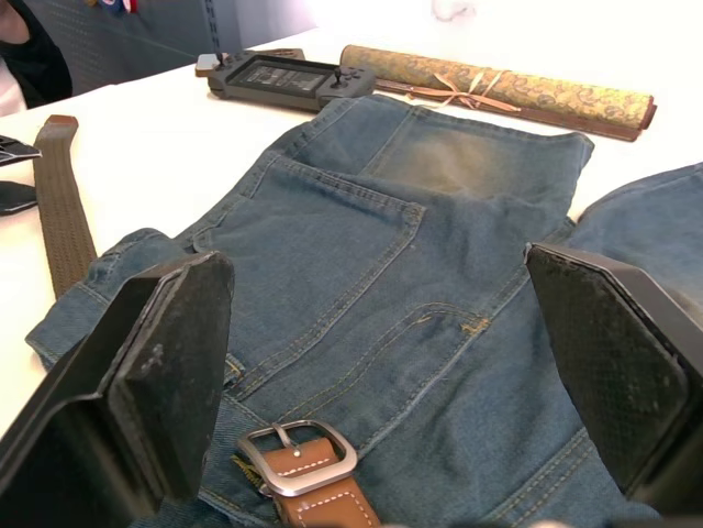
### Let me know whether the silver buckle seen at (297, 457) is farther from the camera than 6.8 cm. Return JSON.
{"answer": true}

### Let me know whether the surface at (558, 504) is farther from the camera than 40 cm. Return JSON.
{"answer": false}

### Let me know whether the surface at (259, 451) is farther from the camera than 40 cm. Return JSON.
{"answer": false}

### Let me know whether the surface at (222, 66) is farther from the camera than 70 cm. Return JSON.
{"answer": false}

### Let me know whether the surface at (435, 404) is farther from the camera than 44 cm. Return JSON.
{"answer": false}

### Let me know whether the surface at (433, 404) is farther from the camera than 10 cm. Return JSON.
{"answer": true}

